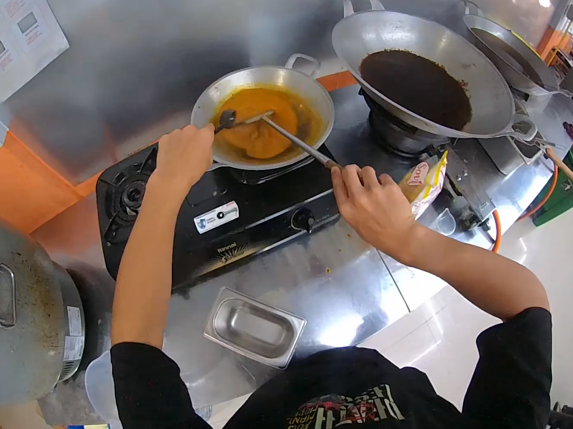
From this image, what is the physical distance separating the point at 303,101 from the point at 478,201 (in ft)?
1.700

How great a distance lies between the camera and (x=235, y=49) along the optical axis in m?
0.857

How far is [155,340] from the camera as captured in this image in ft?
0.884

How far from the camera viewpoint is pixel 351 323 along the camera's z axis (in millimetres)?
546

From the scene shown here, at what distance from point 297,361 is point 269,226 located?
1.013 feet

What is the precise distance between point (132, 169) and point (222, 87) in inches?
11.50

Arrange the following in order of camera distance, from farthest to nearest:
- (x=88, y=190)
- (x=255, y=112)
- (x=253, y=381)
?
(x=88, y=190)
(x=255, y=112)
(x=253, y=381)

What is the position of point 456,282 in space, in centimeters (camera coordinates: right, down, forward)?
(21.2, 8.5, 27.6)

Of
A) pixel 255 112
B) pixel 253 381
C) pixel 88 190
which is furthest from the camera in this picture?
pixel 88 190

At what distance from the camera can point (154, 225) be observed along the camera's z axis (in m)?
0.292

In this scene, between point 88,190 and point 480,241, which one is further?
point 88,190

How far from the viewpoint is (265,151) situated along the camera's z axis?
553 millimetres

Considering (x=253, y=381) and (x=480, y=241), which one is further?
(x=480, y=241)

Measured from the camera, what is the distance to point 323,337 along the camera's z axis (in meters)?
0.544

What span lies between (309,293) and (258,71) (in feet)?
1.736

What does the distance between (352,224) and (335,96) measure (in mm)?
777

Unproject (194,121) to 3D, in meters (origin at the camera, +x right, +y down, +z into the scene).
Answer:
(-0.192, -0.196, 0.511)

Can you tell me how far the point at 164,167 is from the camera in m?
0.316

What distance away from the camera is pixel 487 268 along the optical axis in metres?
0.254

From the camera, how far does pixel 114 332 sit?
0.805 ft

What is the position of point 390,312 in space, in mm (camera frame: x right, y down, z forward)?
(242, 226, 552)

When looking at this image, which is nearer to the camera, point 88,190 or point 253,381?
point 253,381

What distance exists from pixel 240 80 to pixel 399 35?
522 millimetres
